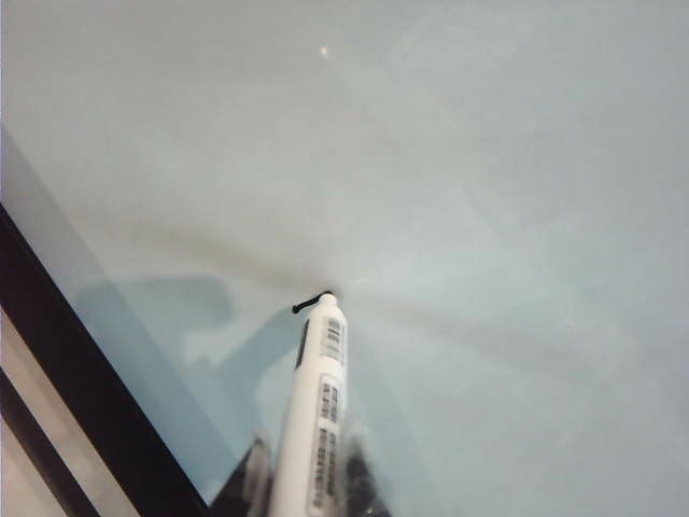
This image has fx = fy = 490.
the depth at the pen at (321, 409)?
A: 20 centimetres
B: 35 centimetres
C: 11 centimetres
D: 7 centimetres
C: 11 centimetres
Distance between point (604, 337) and the pen at (321, 409) please
A: 35 centimetres
B: 9 centimetres
C: 17 centimetres
B: 9 centimetres
Okay, point (604, 337) versus point (222, 24): which one's closer to the camera?
A: point (604, 337)
B: point (222, 24)
A: point (604, 337)
Ranking point (641, 267) and point (195, 235) by distance from the camera, which comes out farther?
A: point (195, 235)
B: point (641, 267)
A: point (195, 235)
I want to know how far point (210, 156) is from the camera.
A: 51 centimetres
B: 22 centimetres
C: 33 centimetres
B: 22 centimetres
Is point (655, 392) less than 9 centimetres out from the lens?
A: No
B: Yes
A: No
